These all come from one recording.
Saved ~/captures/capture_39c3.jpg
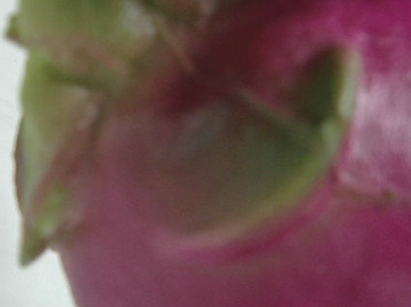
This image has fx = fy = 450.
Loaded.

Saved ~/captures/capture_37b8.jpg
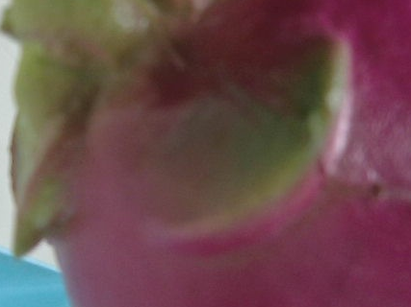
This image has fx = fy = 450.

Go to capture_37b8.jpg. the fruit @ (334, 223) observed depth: 6.4 cm
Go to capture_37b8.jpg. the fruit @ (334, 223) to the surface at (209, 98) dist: 2.6 cm
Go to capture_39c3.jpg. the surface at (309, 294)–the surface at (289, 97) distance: 3.1 cm
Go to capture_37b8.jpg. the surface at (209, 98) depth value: 6.8 cm
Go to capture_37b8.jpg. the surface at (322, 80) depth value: 6.1 cm
